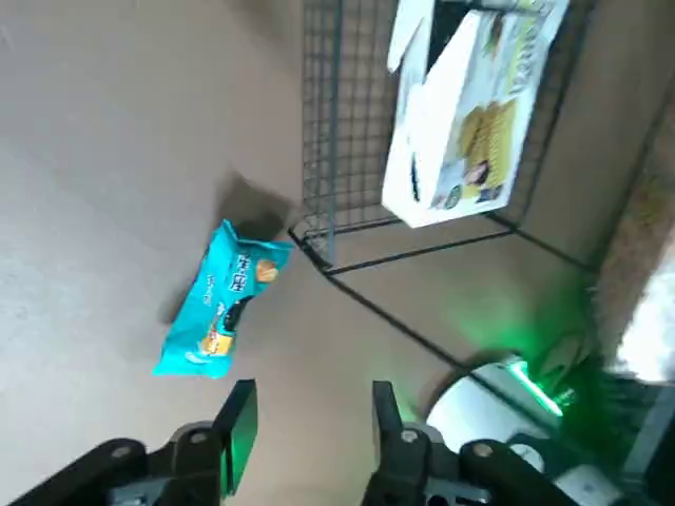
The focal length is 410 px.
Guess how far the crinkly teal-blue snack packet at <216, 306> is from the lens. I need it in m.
~0.262 m
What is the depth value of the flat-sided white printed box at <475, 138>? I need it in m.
~0.265 m
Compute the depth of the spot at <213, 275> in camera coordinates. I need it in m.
~0.262 m
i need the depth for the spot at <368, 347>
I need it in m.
~0.410 m
